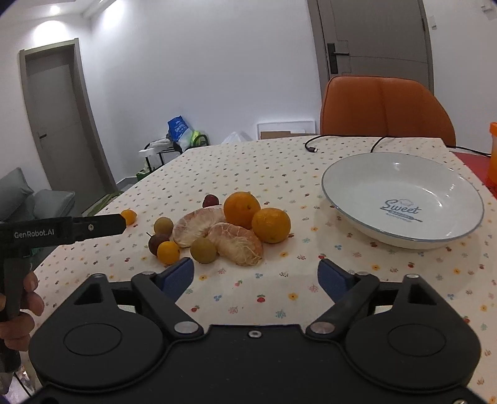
The small orange located at (x=271, y=225) has a width of 1.5 inches.
